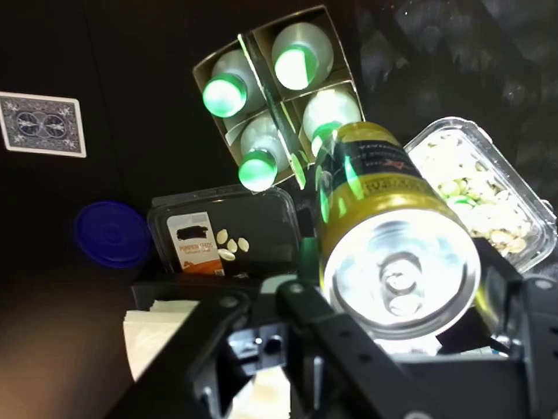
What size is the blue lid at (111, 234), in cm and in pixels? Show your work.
Physical span: about 9.1 cm
Endpoints: (74, 234), (148, 234)
Span in pixels = 148 - 74 = 74 px
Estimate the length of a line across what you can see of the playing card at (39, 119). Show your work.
Physical span: about 6.5 cm
Endpoints: (37, 152), (42, 96)
Span in pixels = sqrt((42 - 37)^2 + (152 - 96)^2) = 56 px
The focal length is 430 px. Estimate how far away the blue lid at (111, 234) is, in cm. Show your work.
Distance from the camera = focal length * physical span / span in pixels = 430 * 9.1 / 74 = 52.9 cm
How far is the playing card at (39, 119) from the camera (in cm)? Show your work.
Distance from the camera = focal length * physical span / span in pixels = 430 * 6.5 / 56 = 49.9 cm
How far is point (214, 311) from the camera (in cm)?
11.1
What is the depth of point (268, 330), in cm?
11.6
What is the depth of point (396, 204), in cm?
14.4
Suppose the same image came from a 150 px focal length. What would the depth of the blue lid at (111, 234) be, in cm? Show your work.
Distance from the camera = focal length * physical span / span in pixels = 150 * 9.1 / 74 = 18.4 cm
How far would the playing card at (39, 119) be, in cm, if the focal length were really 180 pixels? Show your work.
Distance from the camera = focal length * physical span / span in pixels = 180 * 6.5 / 56 = 20.9 cm
